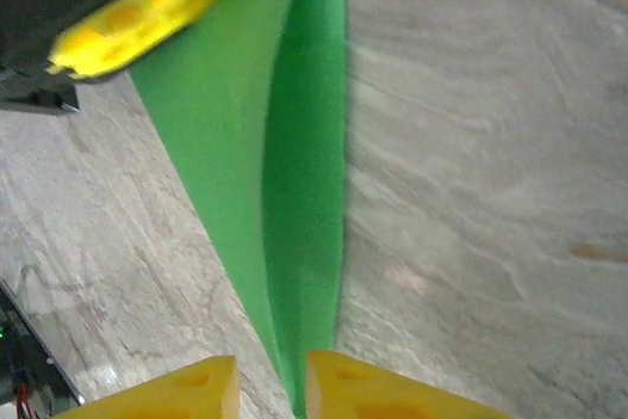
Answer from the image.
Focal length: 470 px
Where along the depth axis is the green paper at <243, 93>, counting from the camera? 13.2 centimetres
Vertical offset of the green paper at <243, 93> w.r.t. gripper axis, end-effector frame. up by 4.2 centimetres
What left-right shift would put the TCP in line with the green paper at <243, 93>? left by 0.8 centimetres
